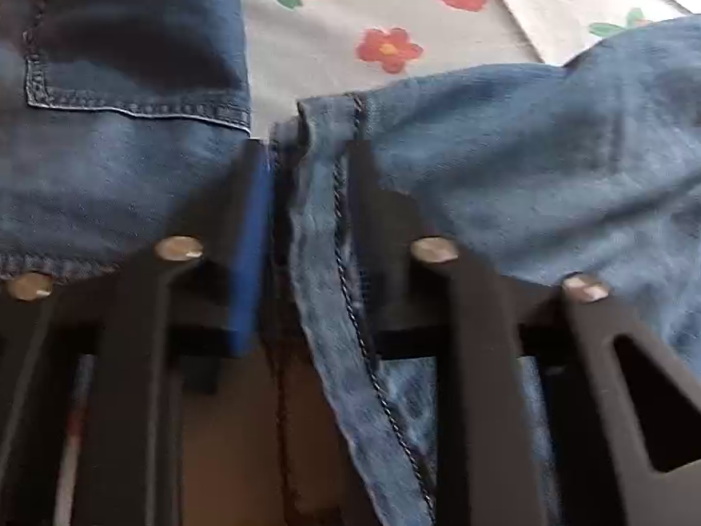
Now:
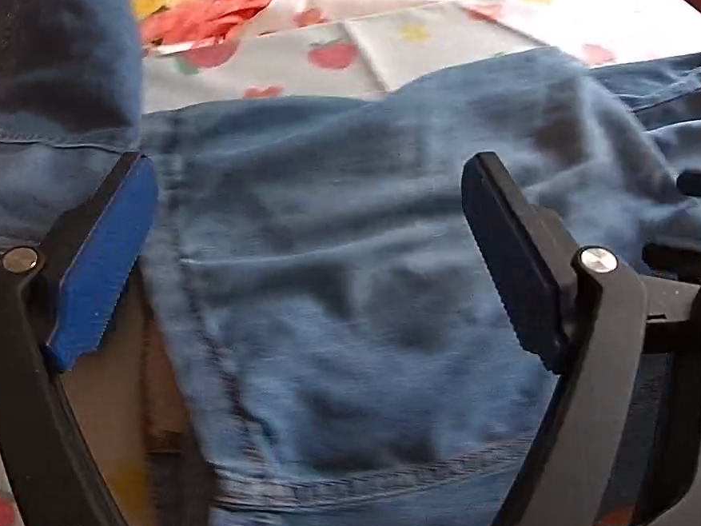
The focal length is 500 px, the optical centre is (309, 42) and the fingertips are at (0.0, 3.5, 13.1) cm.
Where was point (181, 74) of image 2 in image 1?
[283, 7]
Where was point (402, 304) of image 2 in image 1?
[602, 336]
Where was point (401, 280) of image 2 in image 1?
[599, 305]
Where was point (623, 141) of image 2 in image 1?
out of view
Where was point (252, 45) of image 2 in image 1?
out of view
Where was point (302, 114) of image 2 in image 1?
[496, 94]
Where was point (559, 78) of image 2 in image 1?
out of view
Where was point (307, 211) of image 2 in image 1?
[503, 224]
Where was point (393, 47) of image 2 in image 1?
out of view
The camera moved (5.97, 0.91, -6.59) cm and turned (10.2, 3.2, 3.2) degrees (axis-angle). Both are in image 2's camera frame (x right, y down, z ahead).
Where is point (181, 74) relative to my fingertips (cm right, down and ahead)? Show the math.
Match in image 1: (283, 7)
Lens distortion: small
Corrected for the turn = (283, 7) rotated by (-10.2, -3.2, -3.2) degrees = (255, 99)
Disparity in x = 255 − 181 = 74 px
Pixels from centre = 255 − 309 = -54 px
Depth = (focal length × move right − pixels from centre × move ahead) / disparity = (500 × 5.97 − (-54) × (-6.59)) / 74 = (2985 − 355.86) / 74 = 2629.14 / 74 = 35.5 cm
Right of the camera ≈ -9.3 cm
Down from the camera ≈ 2.3 cm
Offset = (right, down, depth) − fingertips = (-9.3, 2.3, 35.5) − (0.0, 3.5, 13.1) = (-9.3, -1.2, 22.4) cm
Would closing now pinch that exact spot? no
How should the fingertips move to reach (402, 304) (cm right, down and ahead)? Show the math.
Match in image 1: (602, 336)
Lens distortion: too large to triangulate
Estimated depth ≈ 17.9 cm
Right of the camera ≈ 3.7 cm
Down from the camera ≈ 10.5 cm
Offset = (right, down, depth) − fingertips = (3.7, 10.5, 17.9) − (0.0, 3.5, 13.1) = (3.7, 7.0, 4.8) cm
Would closing now pinch that exact spot? no
